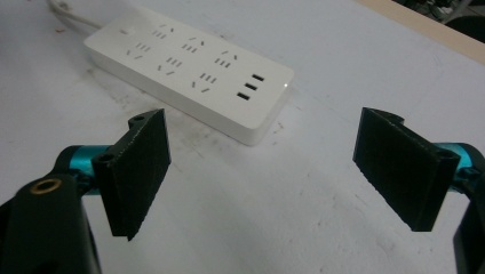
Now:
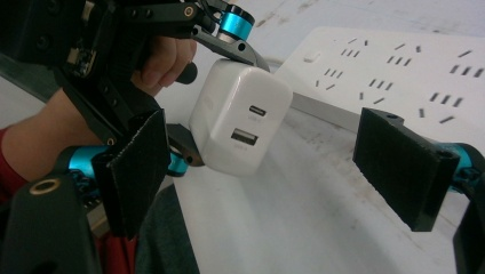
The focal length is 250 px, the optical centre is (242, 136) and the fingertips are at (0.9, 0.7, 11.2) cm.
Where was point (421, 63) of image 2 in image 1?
[202, 53]
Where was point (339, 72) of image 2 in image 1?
[147, 47]
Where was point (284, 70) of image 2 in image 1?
[101, 35]
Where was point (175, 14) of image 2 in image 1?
out of view
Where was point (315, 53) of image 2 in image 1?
[130, 27]
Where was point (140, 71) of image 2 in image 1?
out of view
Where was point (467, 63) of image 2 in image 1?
[224, 59]
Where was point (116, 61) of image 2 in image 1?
out of view
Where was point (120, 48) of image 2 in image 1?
out of view
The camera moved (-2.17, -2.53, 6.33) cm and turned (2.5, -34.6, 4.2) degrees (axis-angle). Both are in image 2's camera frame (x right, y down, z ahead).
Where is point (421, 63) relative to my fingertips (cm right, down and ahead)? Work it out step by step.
Same point in image 1: (202, 53)
Lens distortion: small
Corrected for the turn = (202, 53) rotated by (-2.5, 34.6, -4.2) degrees = (354, 56)
Disparity in x = 354 - 421 = -67 px
Pixels from centre = 354 - 242 = 112 px
Depth = (focal length * move right - pixels from centre * move ahead) / disparity = (250 * (-2.17) - 112 * 6.33) / (-67) = (-542.5 - 708.96) / (-67) = -1251.46 / (-67) = 18.7 cm
Right of the camera ~ 13.6 cm
Down from the camera ~ -5.6 cm
From the fingertips = (right, down, depth) - fingertips = (13.6, -5.6, 18.7) - (0.9, 0.7, 11.2) = (12.7, -6.3, 7.5) cm
Is that point where the fingertips would close? no
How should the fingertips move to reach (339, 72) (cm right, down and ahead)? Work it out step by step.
Same point in image 1: (147, 47)
Lens distortion: small
Corrected for the turn = (147, 47) rotated by (-2.5, 34.6, -4.2) degrees = (298, 64)
Disparity in x = 298 - 339 = -41 px
Pixels from centre = 298 - 242 = 56 px
Depth = (focal length * move right - pixels from centre * move ahead) / disparity = (250 * (-2.17) - 56 * 6.33) / (-41) = (-542.5 - 354.48) / (-41) = -896.98 / (-41) = 21.9 cm
Right of the camera = (x - centre x) * depth / focal length = (339 - 242) * 21.9 / 250 = 8.5 cm
Down from the camera = (y - centre y) * depth / focal length = (72 - 136) * 21.9 / 250 = -5.6 cm
From the fingertips = (right, down, depth) - fingertips = (8.5, -5.6, 21.9) - (0.9, 0.7, 11.2) = (7.6, -6.3, 10.7) cm
Is that point where the fingertips would close? no
